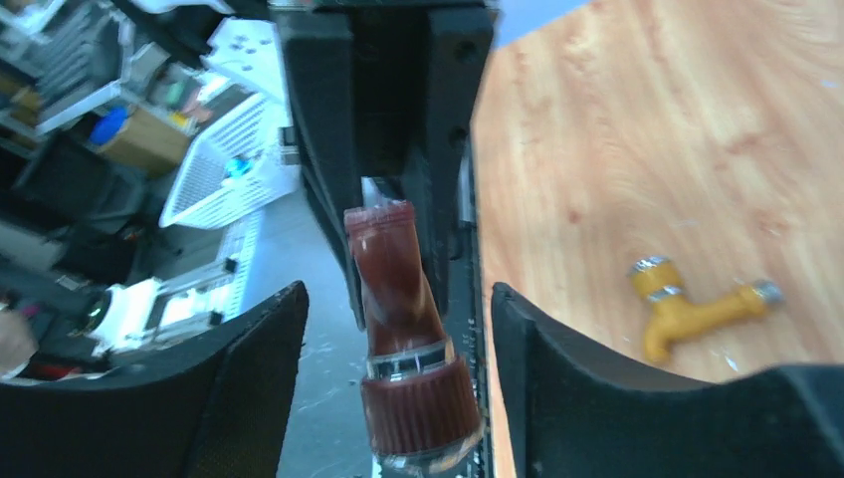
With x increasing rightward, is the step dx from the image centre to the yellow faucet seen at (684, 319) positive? yes
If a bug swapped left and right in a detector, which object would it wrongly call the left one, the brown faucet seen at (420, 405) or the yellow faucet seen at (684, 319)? the yellow faucet
